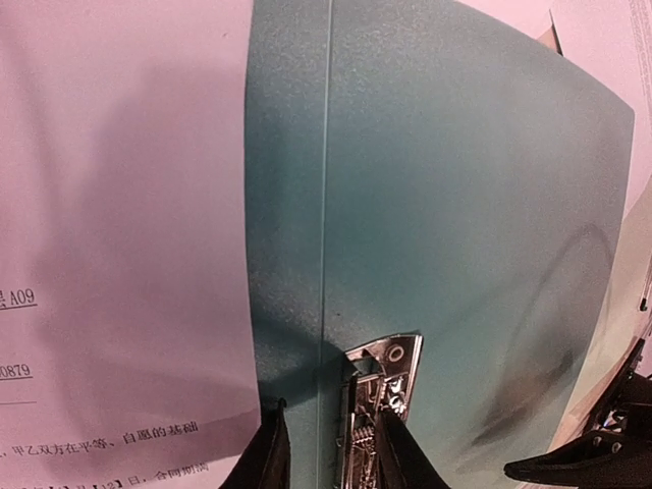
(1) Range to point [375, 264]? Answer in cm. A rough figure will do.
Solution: It's 10 centimetres away.
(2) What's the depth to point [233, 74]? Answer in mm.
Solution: Its depth is about 68 millimetres.
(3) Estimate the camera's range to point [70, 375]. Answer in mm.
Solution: 66 millimetres or so.
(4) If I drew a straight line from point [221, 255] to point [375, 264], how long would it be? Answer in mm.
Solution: I'd say 42 millimetres.
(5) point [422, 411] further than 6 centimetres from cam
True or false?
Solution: True
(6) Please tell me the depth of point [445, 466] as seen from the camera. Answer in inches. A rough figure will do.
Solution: Close to 6 inches.
